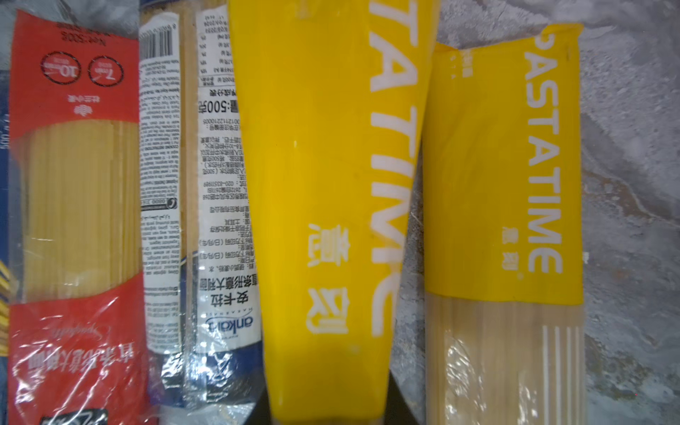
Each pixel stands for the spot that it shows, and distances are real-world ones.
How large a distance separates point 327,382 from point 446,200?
123 mm

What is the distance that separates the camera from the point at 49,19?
207mm

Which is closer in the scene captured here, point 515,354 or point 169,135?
point 515,354

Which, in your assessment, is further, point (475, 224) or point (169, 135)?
point (169, 135)

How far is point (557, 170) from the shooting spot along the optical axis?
128mm

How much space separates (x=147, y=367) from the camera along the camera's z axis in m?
0.162

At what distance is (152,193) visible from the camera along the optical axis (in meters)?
0.157

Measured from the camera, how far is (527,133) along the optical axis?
13.0 cm

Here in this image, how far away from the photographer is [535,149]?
12.9 centimetres

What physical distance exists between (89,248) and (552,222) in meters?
0.278

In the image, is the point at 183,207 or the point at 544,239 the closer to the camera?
the point at 544,239

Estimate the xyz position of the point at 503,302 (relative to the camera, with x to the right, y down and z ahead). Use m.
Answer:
(0.098, 0.048, 0.129)

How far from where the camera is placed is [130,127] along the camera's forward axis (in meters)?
0.168

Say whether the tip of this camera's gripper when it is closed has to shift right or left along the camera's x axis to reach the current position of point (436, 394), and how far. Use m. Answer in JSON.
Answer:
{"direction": "right", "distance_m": 0.068}

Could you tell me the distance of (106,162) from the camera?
6.33 inches

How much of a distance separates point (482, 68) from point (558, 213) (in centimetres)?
8.6

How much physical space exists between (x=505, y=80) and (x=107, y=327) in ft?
0.920

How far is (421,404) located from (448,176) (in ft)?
0.457

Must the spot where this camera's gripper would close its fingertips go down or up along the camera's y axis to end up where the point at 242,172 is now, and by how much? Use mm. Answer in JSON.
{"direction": "up", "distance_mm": 73}

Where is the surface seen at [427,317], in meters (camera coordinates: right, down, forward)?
(0.065, 0.063, 0.147)

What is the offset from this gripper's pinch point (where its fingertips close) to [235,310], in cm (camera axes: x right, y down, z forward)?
(-5.4, 0.9, 5.5)

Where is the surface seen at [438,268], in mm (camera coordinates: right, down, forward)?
(68, 34, 141)

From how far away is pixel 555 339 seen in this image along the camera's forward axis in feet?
0.410

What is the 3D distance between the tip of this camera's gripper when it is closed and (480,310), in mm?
96

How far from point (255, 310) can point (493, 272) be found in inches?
5.64
